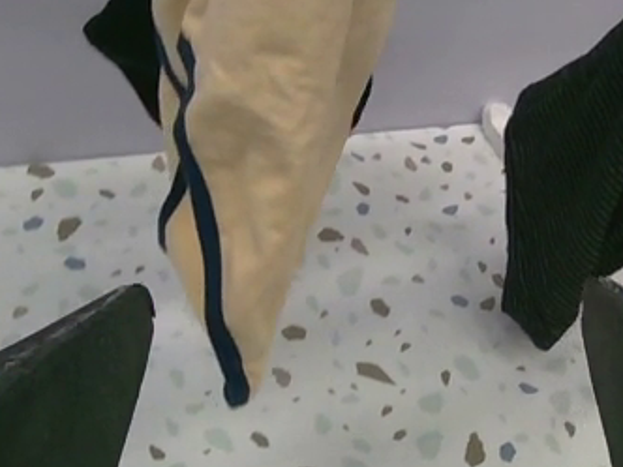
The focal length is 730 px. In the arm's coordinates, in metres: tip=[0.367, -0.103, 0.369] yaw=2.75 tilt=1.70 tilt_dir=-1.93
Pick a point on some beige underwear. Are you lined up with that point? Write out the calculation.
Beige underwear: at (273, 53)
Going straight down, the gripper lands: below the image
Offset right in the image ≈ -0.029 m
Offset up in the image ≈ 0.092 m
Image right, in the arm's axes = (cos(yaw), sin(yaw)) = (cos(2.75), sin(2.75)) = (-0.924, 0.382)
Image up, in the arm's axes = (-sin(yaw), cos(yaw)) = (-0.382, -0.924)
Move = offset right × image right + offset up × image up = -0.029 × (-0.924, 0.382) + 0.092 × (-0.382, -0.924) = (-0.008, -0.096) m
New position = tip + move = (0.367, -0.103) + (-0.008, -0.096) = (0.359, -0.199) m
Distance to move = √((-0.008)² + (-0.096)²) = 0.096 m
Lined up (within 0.02 m)? 0.096 ≥ 0.02, so no
